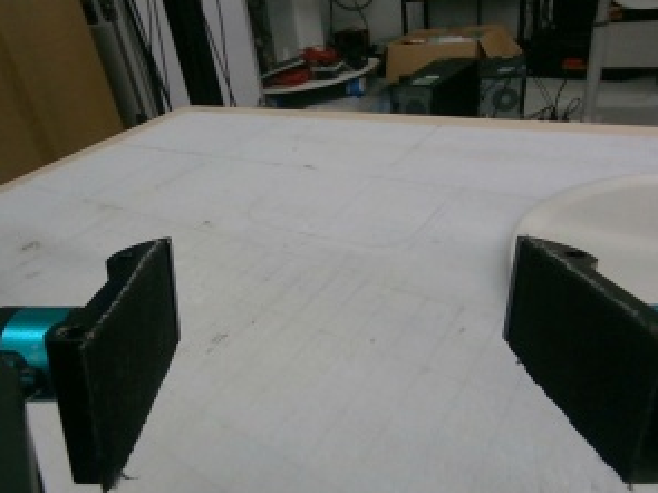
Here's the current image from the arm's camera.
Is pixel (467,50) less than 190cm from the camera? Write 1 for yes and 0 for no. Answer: 0
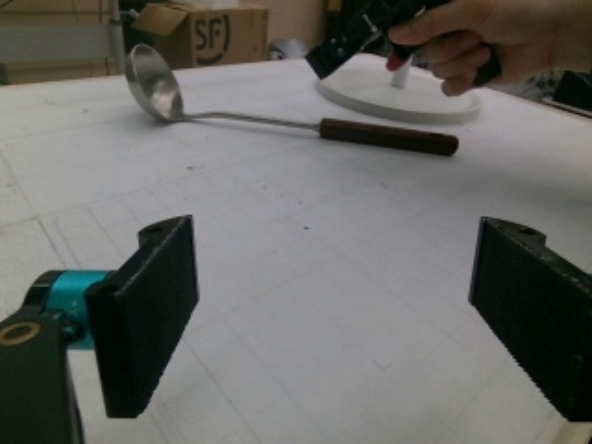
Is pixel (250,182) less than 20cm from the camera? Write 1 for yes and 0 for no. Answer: 0
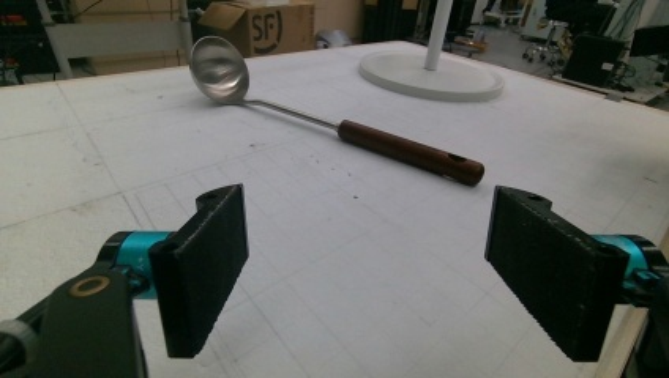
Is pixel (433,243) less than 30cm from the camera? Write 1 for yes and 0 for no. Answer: 1
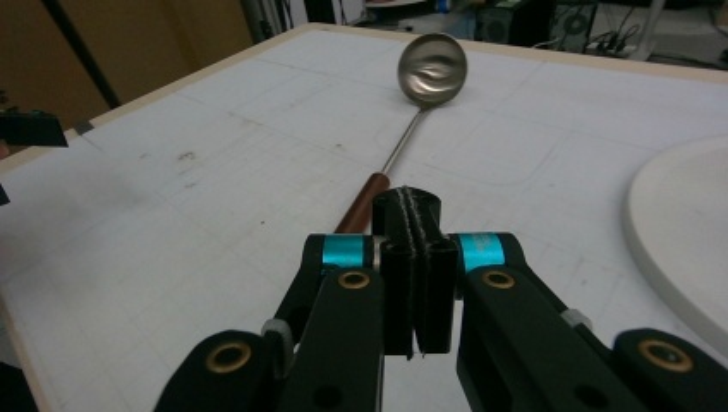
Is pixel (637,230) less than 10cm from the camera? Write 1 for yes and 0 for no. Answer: 0
